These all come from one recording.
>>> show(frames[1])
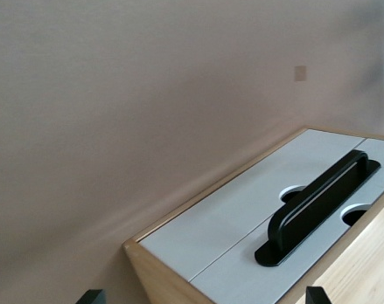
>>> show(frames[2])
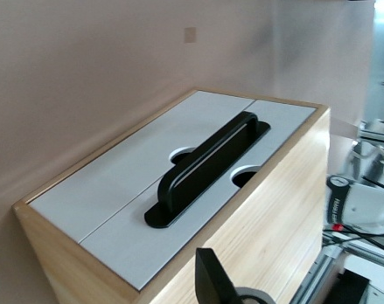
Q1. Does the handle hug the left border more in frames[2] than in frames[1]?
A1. yes

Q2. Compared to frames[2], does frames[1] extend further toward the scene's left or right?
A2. left

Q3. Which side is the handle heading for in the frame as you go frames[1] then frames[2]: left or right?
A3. left

